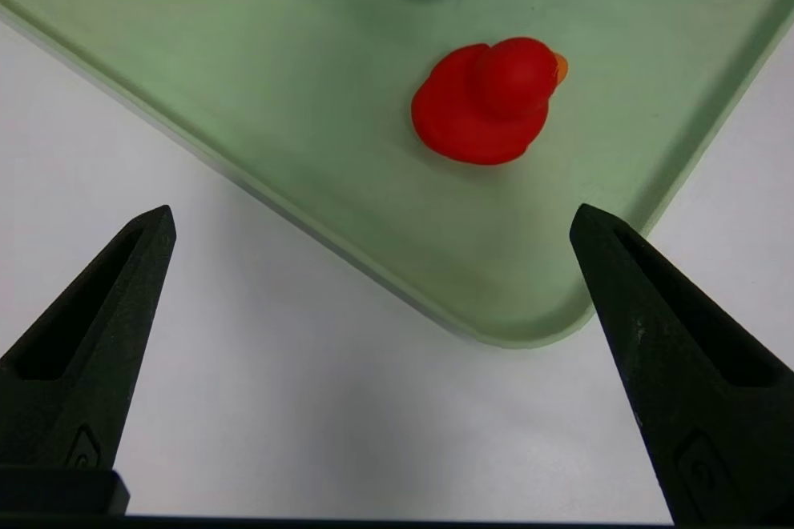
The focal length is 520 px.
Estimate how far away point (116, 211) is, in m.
0.223
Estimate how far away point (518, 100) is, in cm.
17.2
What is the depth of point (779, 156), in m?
0.194
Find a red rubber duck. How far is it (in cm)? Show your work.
Pixel: (480, 103)
Opposite edges: (454, 159), (515, 38)
Size in the image = sqrt((515 - 454)^2 + (159 - 38)^2) = 136 px
True size ≈ 4.5 cm
Distance = focal length * true size / size in the image = 520 * 4.5 / 136 = 17.2 cm
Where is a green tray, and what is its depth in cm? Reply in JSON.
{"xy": [259, 46], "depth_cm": 22.2}
